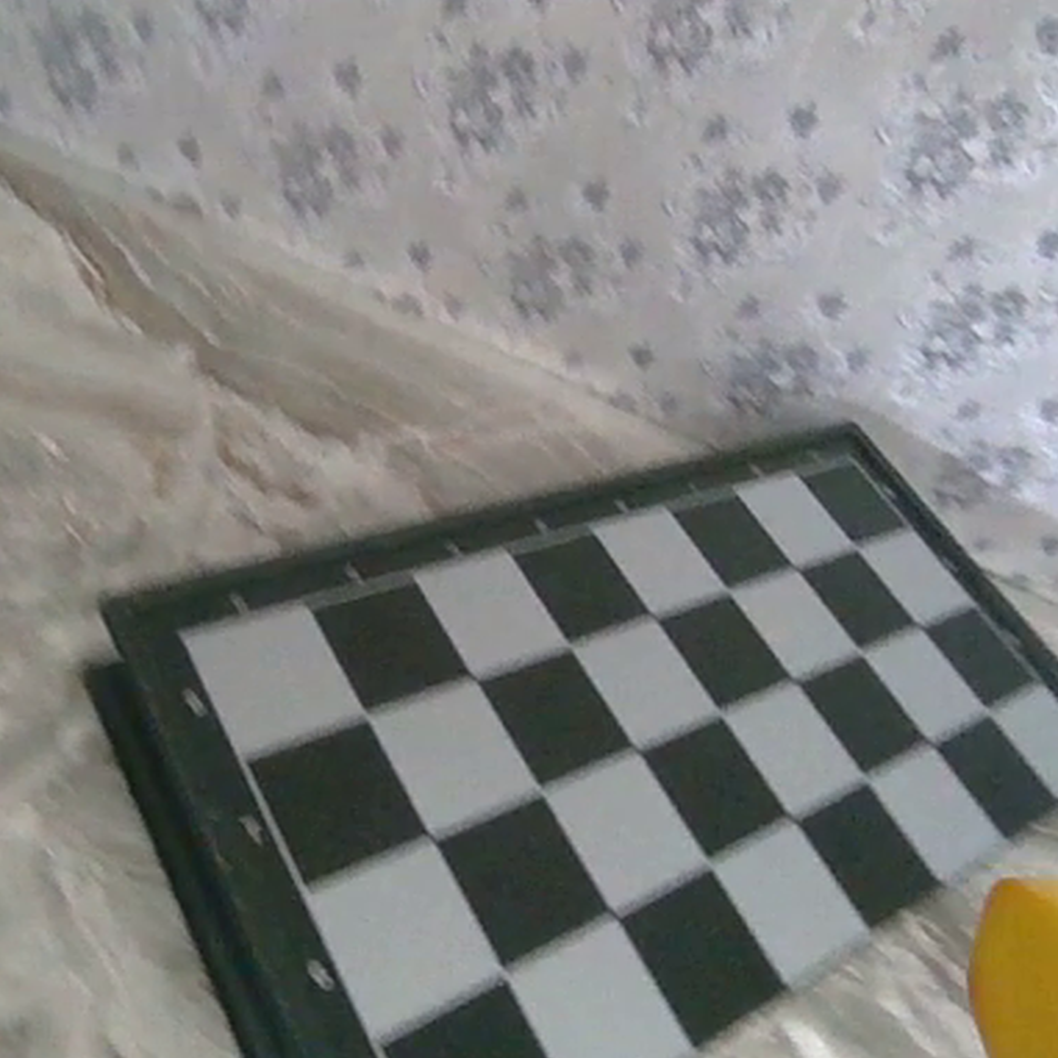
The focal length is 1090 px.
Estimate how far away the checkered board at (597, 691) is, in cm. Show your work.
True size: about 17.8 cm
Endpoints: (519, 506), (735, 1020)
Apparent size = sqrt((735 - 519)^2 + (1020 - 506)^2) = 558 px
Distance = focal length * true size / apparent size = 1090 * 17.8 / 558 = 34.8 cm
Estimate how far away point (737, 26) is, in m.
0.406
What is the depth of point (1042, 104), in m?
0.402
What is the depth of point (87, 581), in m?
0.360
